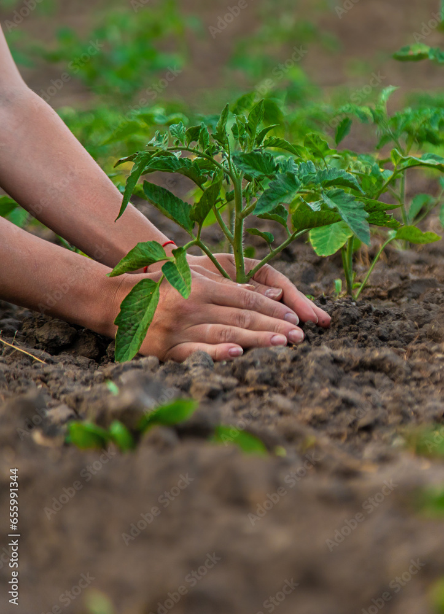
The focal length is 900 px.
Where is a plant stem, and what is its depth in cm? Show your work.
Pixel: (239, 232)
Edge pixels: (237, 178), (240, 282)
Span in pixels = √((240 − 237)² + (282 − 178)²) = 104 px
True span ≈ 9.5 cm
Depth = focal length × true span ÷ span in pixels = 900 × 9.5 ÷ 104 = 82.2 cm
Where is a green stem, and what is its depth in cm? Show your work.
Pixel: (275, 252)
Edge pixels: (246, 277), (308, 228)
Span in pixels = √((308 − 246)² + (277 − 228)²) = 79 px
True span ≈ 7.1 cm
Depth = focal length × true span ÷ span in pixels = 900 × 7.1 ÷ 79 = 80.9 cm
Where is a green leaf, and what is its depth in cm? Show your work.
Pixel: (135, 318)
Edge pixels: (120, 361), (150, 279)
Span in pixels = √((150 − 120)² + (361 − 279)²) = 87 px
True span ≈ 7.2 cm
Depth = focal length × true span ÷ span in pixels = 900 × 7.2 ÷ 87 = 74.5 cm
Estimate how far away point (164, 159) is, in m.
0.752
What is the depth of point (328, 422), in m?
0.666
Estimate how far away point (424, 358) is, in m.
0.769
